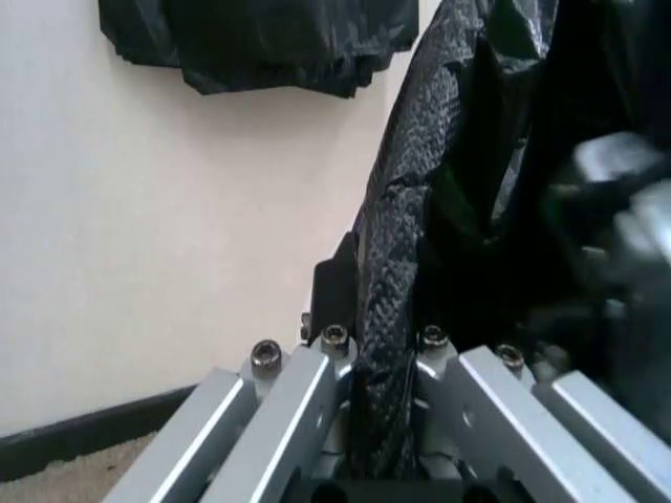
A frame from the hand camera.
Input: How far does the spot at pixel (9,418) sit from the spot at pixel (172,145) (inches)?
Output: about 13.4 inches
Input: which one closer to camera, the spot at pixel (172,145) or the spot at pixel (462,413)?
Output: the spot at pixel (462,413)
Input: distance camera the spot at pixel (207,421)
Measure in inches.
Output: about 2.8 inches
Input: Depth to the spot at pixel (133,165), please. Measure in inches.
Output: about 16.0 inches
Input: i need the depth for the spot at pixel (99,247)
Measure in inches.
Output: about 16.4 inches
Input: is the spot at pixel (9,418) closer than 12 inches to the camera
Answer yes or no.
Output: no
